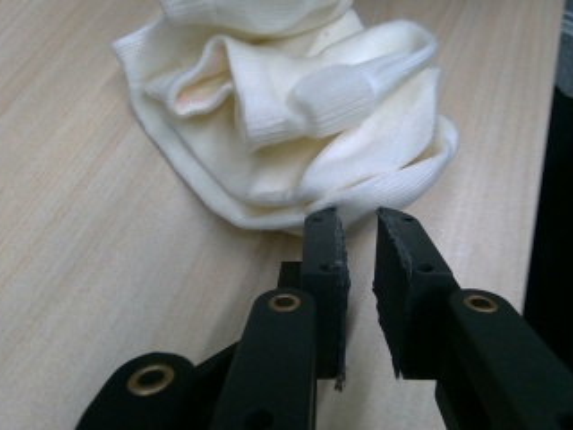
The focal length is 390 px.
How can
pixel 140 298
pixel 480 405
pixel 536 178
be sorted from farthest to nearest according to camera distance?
pixel 536 178
pixel 140 298
pixel 480 405

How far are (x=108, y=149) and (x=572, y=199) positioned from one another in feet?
0.79

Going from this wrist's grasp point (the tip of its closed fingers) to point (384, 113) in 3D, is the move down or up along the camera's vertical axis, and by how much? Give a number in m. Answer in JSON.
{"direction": "up", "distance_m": 0.034}

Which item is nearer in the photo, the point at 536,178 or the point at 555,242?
the point at 536,178

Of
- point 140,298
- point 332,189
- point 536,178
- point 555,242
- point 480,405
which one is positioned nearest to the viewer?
point 480,405

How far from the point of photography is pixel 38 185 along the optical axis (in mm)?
134

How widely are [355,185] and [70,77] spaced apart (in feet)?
0.39

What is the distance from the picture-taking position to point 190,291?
12.4 centimetres

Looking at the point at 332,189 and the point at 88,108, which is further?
the point at 88,108

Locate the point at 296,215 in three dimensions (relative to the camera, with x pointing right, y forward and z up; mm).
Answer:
(3, 100, 0)

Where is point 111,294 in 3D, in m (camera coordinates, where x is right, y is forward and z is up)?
(-0.052, 0.122, -0.024)

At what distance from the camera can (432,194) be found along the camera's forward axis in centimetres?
14.0

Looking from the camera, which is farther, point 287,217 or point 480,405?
point 287,217

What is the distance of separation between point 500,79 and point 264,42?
0.11m

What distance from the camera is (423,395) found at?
0.12 metres

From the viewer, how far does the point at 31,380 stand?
0.371 ft

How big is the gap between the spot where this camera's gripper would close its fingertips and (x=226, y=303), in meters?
0.04

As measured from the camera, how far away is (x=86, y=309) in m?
0.12

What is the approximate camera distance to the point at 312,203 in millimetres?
98

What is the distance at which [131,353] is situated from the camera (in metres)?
0.12

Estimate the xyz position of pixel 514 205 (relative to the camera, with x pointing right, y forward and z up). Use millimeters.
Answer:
(87, 140, 4)

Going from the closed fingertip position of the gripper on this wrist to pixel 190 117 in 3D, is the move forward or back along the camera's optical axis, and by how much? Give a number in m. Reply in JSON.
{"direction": "forward", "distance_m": 0.021}

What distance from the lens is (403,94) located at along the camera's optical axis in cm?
10.4

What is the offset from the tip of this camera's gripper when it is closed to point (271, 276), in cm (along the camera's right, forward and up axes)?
(-2.5, 1.4, -1.2)

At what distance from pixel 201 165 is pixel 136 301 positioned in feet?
0.16

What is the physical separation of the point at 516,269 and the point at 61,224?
0.502ft

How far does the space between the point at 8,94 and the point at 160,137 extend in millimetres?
55
